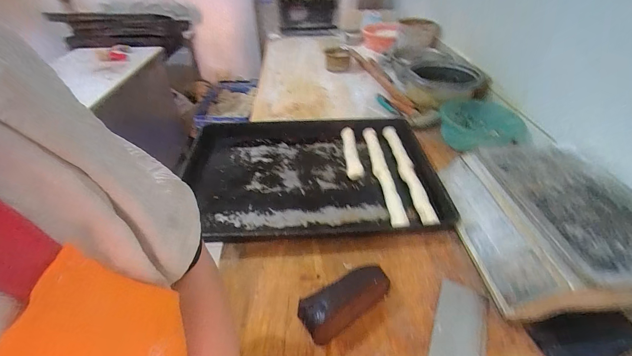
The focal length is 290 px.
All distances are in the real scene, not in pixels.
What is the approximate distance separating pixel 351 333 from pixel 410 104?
1.00 m

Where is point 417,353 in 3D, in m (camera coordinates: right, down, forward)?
(0.154, 0.267, 0.440)

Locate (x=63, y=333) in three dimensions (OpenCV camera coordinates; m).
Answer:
(-0.143, 0.088, 0.164)

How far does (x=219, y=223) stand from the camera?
2.092 ft

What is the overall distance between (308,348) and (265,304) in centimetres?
10.5

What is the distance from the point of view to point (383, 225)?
0.63 meters

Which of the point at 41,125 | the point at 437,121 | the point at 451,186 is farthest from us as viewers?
the point at 437,121

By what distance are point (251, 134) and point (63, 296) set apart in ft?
2.76

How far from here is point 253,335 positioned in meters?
0.46

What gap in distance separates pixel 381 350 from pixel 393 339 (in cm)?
2.6

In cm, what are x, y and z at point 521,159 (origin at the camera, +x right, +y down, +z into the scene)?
(46.1, -4.2, 64.8)

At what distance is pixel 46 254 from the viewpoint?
0.17 metres

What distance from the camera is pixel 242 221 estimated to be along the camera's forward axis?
2.109 ft

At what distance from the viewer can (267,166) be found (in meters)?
0.81

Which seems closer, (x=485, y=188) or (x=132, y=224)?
(x=132, y=224)

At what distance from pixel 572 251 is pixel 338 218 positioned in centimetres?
40.5

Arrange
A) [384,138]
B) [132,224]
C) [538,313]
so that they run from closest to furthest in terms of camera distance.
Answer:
1. [132,224]
2. [538,313]
3. [384,138]

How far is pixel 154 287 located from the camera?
0.25 meters

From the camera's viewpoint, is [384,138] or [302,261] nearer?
[302,261]

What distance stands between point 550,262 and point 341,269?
1.116 feet

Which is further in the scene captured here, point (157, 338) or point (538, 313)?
point (538, 313)

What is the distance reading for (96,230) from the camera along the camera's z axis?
190mm

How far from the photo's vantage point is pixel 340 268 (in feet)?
1.81
